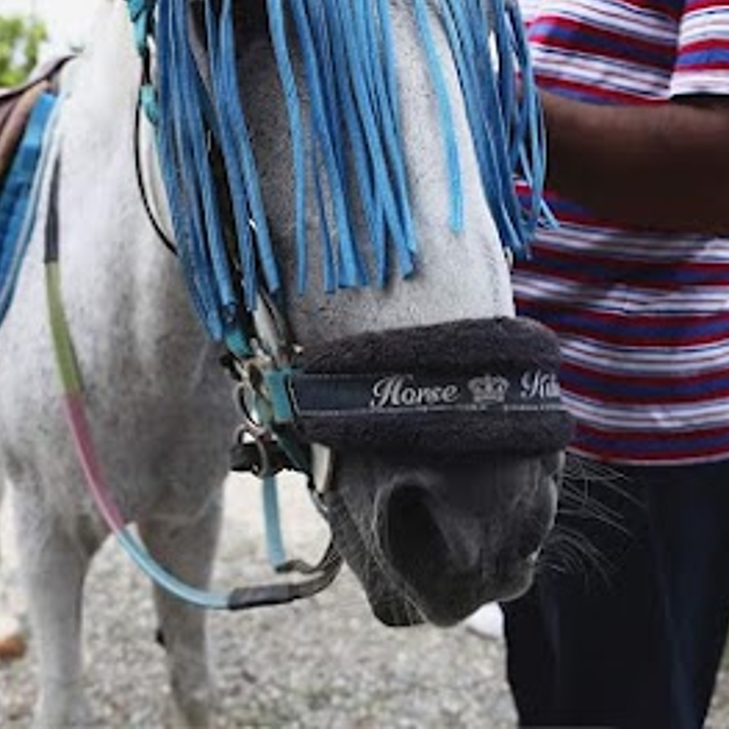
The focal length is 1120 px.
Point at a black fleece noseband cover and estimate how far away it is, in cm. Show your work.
Location: (436, 389)
Edges: (292, 394), (558, 386)
Apparent size = sqrt((558 - 292)^2 + (394 - 386)^2) = 266 px
Real size ≈ 17.9 cm
Depth = focal length * real size / apparent size = 1120 * 17.9 / 266 = 75.4 cm
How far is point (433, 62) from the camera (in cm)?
78.8
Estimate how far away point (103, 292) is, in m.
1.10
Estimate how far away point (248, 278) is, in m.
0.81
